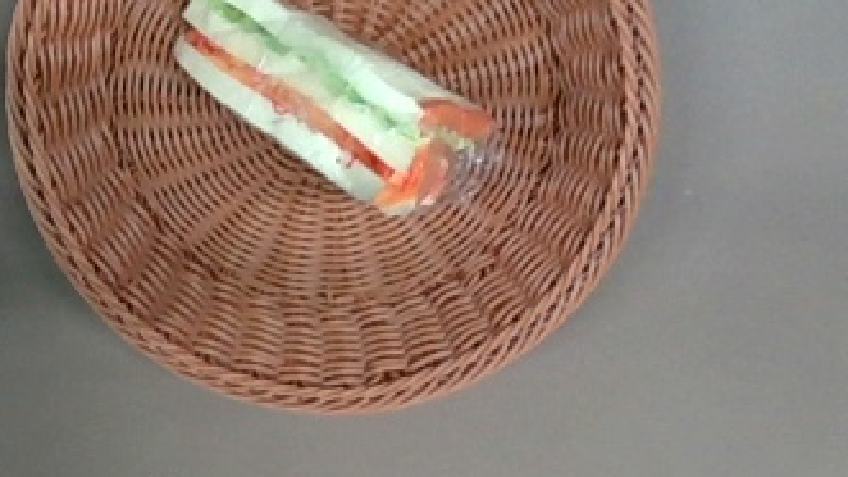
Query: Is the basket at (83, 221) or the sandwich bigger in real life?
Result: the basket
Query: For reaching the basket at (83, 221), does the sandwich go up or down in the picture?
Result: down
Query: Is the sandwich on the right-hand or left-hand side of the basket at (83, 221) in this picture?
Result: right
